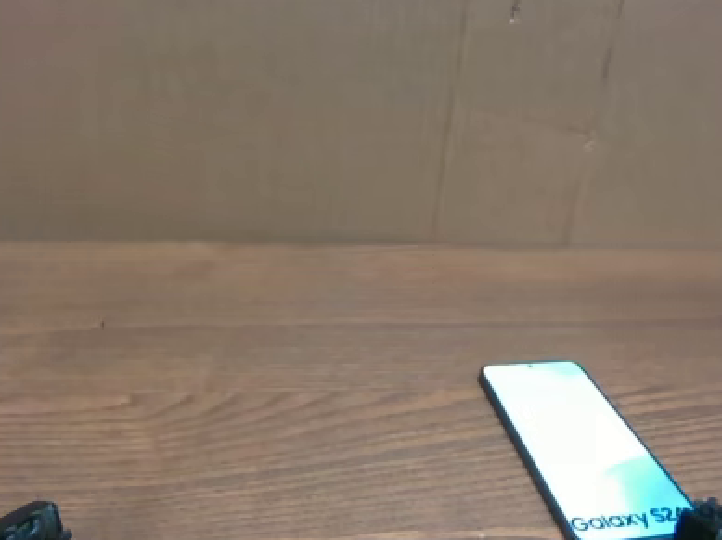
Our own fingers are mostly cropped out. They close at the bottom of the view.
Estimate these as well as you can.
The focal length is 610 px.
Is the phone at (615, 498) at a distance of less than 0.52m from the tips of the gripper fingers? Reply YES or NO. YES
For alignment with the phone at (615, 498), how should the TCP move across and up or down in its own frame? 0.136m right, 0.151m down
